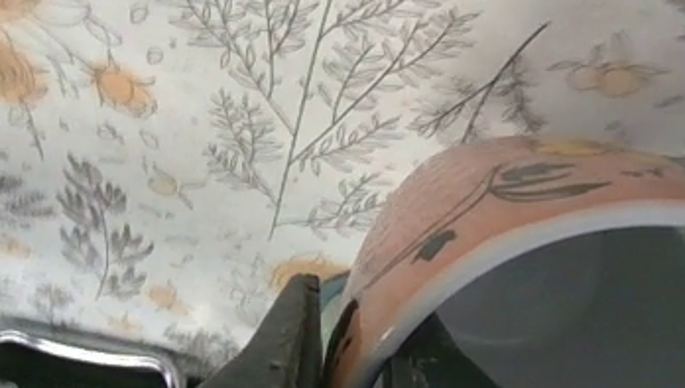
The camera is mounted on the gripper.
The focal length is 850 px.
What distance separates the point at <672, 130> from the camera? 21 cm
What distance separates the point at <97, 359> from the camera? 41 cm
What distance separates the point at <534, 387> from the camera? 19 cm
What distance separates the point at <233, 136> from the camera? 25 cm
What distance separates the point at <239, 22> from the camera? 21 cm
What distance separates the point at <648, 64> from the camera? 19 cm
